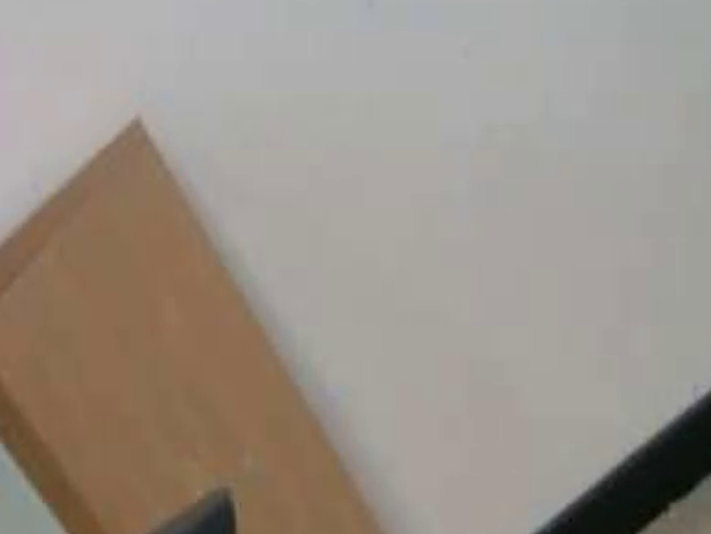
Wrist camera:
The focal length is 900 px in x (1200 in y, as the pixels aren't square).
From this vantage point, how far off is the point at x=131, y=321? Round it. It's roughly 53 cm from the lens.
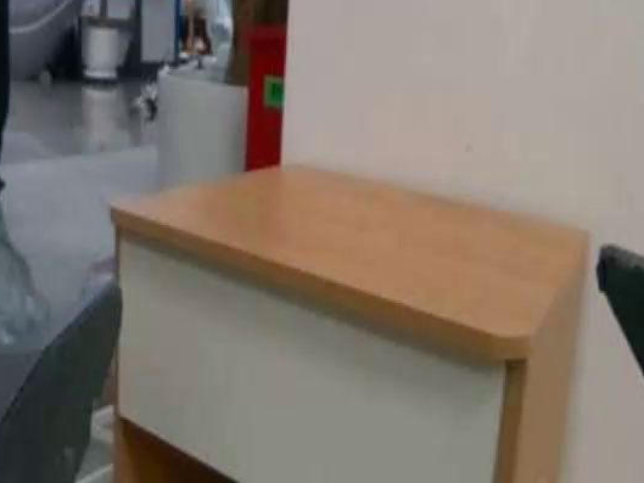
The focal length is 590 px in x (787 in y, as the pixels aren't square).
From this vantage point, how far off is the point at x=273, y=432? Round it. It's roughly 52 cm from the lens.
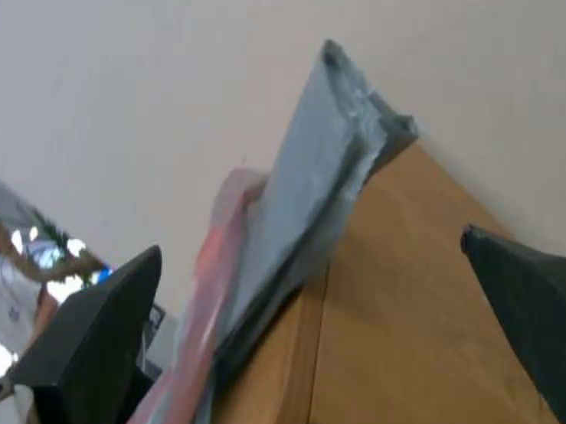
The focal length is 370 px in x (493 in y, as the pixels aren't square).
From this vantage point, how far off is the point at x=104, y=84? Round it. It's roughly 49 cm from the lens.
